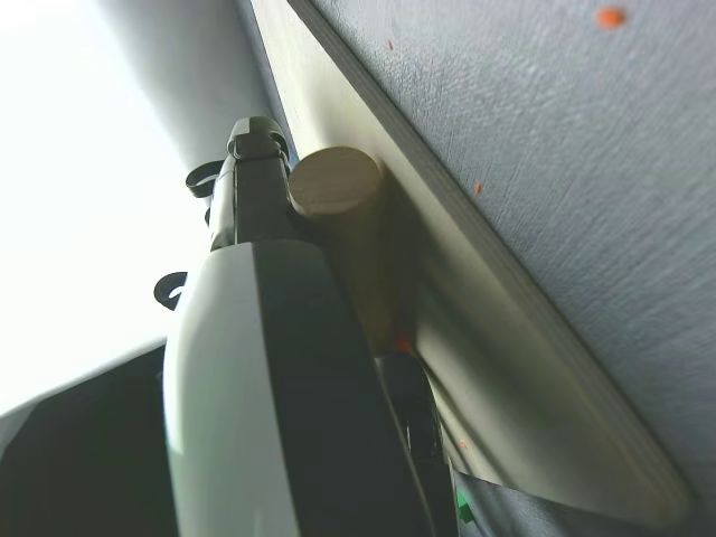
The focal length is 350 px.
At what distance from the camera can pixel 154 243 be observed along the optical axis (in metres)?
0.388

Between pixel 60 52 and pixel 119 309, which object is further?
pixel 119 309

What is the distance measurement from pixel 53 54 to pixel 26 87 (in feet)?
0.115

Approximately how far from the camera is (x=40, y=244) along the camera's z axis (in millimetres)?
335

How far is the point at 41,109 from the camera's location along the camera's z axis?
252mm

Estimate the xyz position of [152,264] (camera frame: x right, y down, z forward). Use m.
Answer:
(-0.257, -0.039, 0.408)

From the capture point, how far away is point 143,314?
0.468 meters

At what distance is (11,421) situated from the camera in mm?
528

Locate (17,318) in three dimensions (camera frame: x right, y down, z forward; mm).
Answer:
(-411, 24, 389)

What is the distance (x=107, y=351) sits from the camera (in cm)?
49.6

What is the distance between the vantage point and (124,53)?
24.2cm

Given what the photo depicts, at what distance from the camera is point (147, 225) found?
36.6cm

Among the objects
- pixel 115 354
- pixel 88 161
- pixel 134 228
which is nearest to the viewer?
pixel 88 161

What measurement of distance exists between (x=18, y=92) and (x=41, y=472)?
573mm

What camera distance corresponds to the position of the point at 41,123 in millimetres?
259

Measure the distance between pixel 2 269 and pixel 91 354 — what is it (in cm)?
18.5

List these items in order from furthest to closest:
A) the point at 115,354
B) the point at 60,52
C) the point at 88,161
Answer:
the point at 115,354 > the point at 88,161 > the point at 60,52

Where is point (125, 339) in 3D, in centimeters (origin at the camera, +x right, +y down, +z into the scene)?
(-34.9, 5.9, 49.2)

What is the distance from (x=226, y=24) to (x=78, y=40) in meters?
0.100

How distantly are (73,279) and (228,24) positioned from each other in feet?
1.047

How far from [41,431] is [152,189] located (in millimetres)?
483

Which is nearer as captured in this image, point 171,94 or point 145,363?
point 171,94

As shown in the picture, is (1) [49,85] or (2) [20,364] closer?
(1) [49,85]
